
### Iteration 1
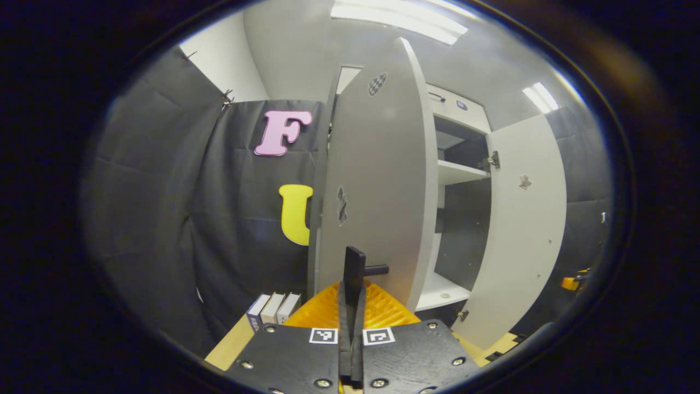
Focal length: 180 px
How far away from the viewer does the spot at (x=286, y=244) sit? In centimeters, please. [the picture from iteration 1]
62.9cm.
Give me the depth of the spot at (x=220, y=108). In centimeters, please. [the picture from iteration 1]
63.0cm.

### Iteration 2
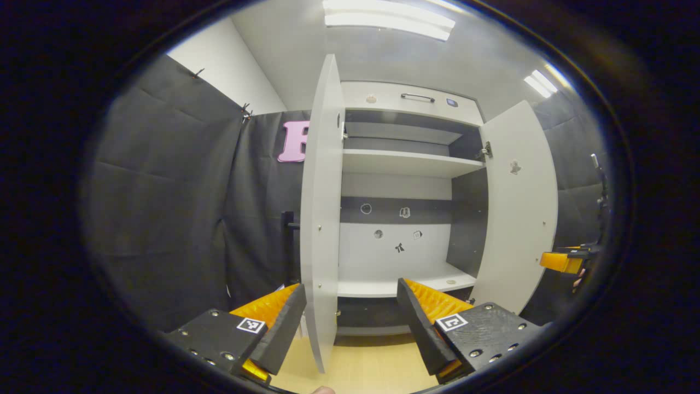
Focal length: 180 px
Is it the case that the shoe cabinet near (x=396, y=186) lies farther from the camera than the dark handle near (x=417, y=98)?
Yes.
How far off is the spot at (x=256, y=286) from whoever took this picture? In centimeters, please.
75.3cm.
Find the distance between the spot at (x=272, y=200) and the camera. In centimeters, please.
82.9cm.
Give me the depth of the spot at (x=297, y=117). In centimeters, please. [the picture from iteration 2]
92.4cm.
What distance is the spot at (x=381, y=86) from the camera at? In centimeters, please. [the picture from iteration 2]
46.7cm.
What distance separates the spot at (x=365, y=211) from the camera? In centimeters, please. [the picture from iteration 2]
64.4cm.
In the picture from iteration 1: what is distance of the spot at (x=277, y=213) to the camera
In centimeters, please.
63.4cm.
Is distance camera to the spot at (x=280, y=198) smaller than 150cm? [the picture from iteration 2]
Yes.
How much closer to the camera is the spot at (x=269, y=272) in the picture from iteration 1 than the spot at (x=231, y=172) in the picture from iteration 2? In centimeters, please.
23.8cm.
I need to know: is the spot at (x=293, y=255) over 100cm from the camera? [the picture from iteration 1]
No.
